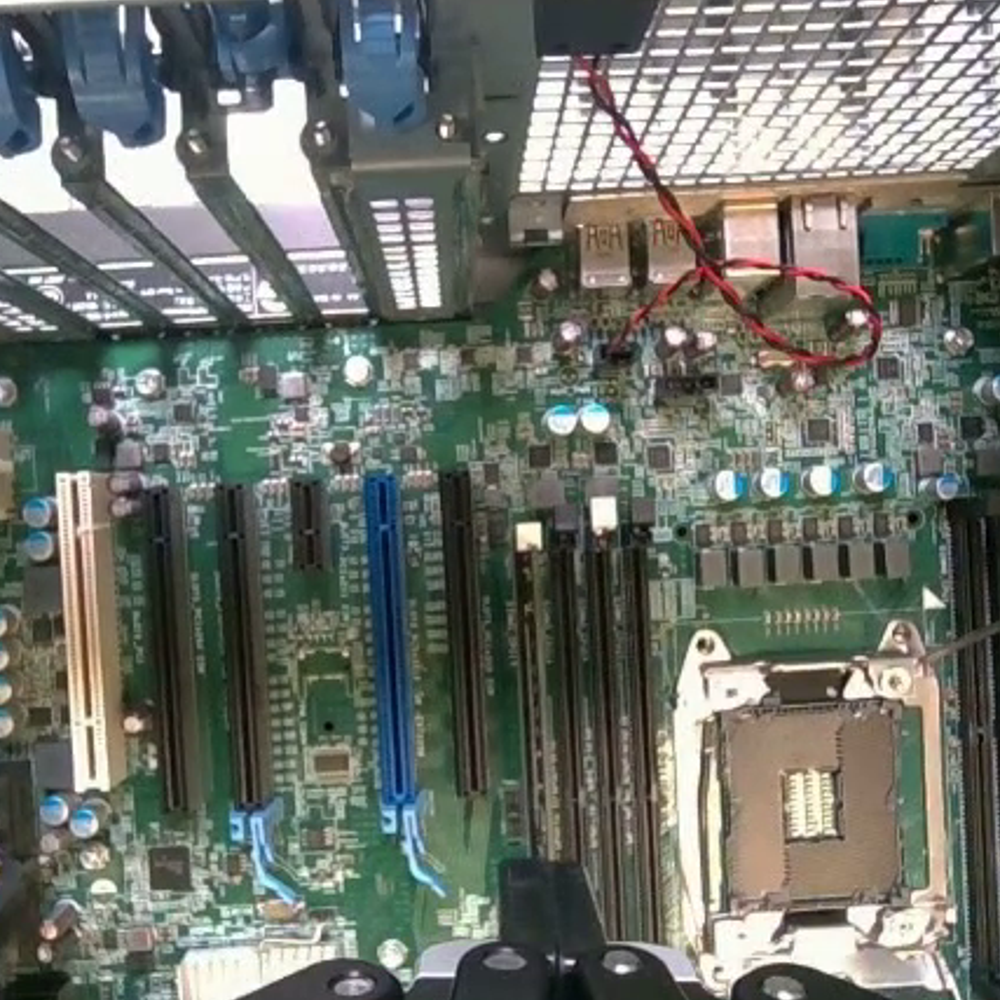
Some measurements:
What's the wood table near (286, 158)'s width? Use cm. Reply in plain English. I can't tell, because I don't see any wood table.
